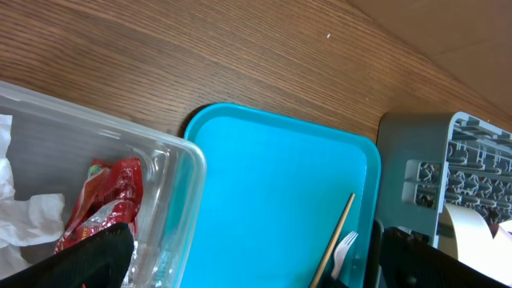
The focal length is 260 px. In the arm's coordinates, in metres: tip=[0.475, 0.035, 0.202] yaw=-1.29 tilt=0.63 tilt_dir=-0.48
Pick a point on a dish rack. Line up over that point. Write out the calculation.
Dish rack: at (446, 151)
Going straight down, the gripper lands at: (190, 188)
Gap right in the image ~ 0.324 m
Gap up in the image ~ 0.025 m
Image right, in the arm's axes = (cos(yaw), sin(yaw)) = (cos(-1.29), sin(-1.29)) = (0.277, -0.961)
Image up, in the arm's axes = (-sin(yaw), cos(yaw)) = (0.961, 0.277)
Move = gap right * image right + gap up * image up = 0.324 * (0.277, -0.961) + 0.025 * (0.961, 0.277) = (0.114, -0.304) m
New position = tip + move = (0.475, 0.035) + (0.114, -0.304) = (0.589, -0.269) m
Distance to move = sqrt(0.114**2 + (-0.304)**2) = 0.325 m
Lined up already (within 0.02 m)? 0.325 >= 0.02, so no
